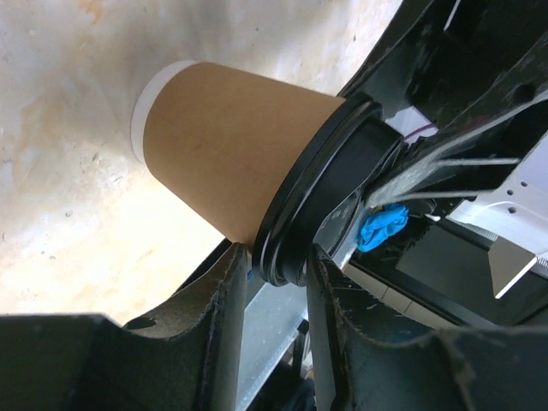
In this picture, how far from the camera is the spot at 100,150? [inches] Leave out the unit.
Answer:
6.4
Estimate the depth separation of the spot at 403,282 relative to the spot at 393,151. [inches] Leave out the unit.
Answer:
174.4
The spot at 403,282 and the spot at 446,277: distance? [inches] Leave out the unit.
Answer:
19.9
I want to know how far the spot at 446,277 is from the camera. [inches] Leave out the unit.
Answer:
176.2
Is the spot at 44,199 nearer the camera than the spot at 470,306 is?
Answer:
yes
